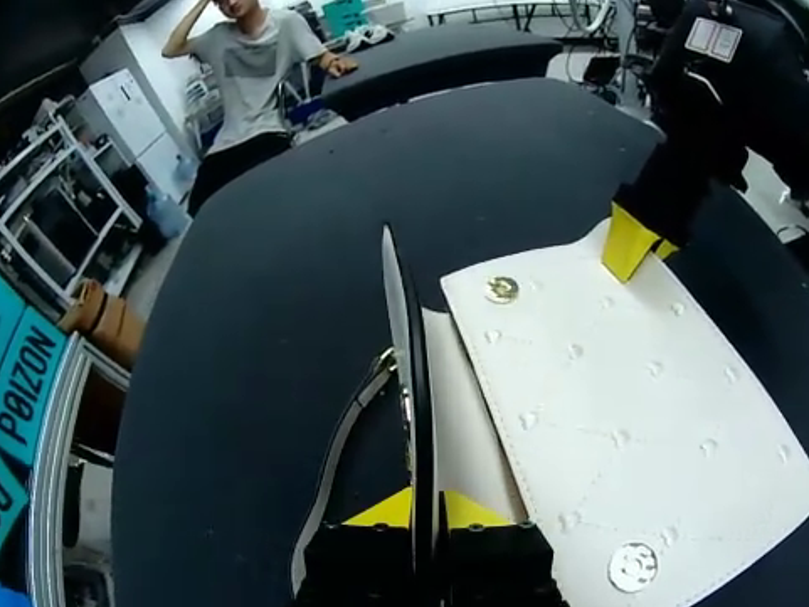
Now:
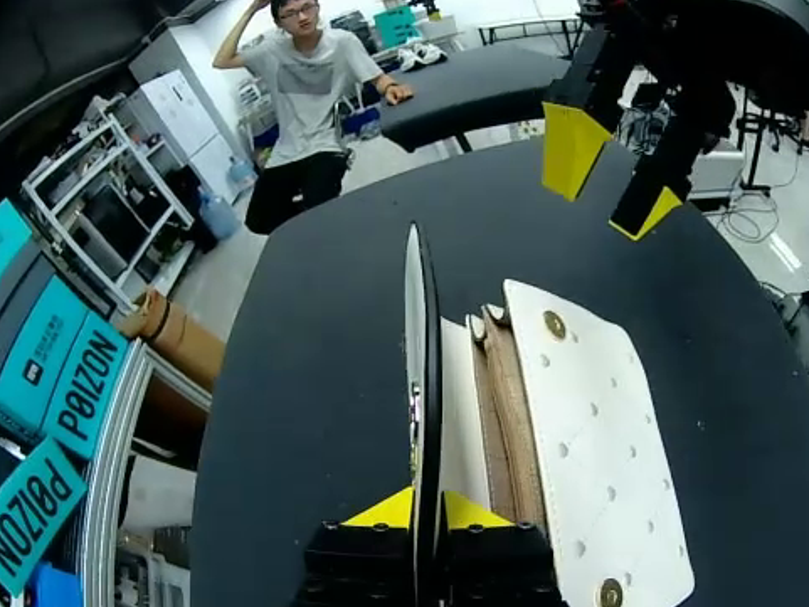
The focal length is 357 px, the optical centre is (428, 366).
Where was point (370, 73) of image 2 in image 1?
[315, 50]
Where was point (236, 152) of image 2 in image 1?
[183, 149]
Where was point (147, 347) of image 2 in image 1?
[85, 341]
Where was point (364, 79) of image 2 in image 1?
[308, 57]
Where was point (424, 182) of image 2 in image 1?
[364, 131]
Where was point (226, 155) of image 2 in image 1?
[173, 153]
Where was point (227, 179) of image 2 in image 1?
[174, 177]
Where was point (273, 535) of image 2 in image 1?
[186, 526]
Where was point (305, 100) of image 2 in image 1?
[250, 83]
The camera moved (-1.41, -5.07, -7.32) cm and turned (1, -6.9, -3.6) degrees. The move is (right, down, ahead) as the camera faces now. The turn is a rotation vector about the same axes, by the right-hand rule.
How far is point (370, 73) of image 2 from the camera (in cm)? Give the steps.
In image 1: (315, 50)
Lens distortion: too large to triangulate
Depth: about 102.5 cm
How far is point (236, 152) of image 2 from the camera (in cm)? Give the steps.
In image 1: (183, 149)
Lens distortion: too large to triangulate
Depth: about 341.6 cm
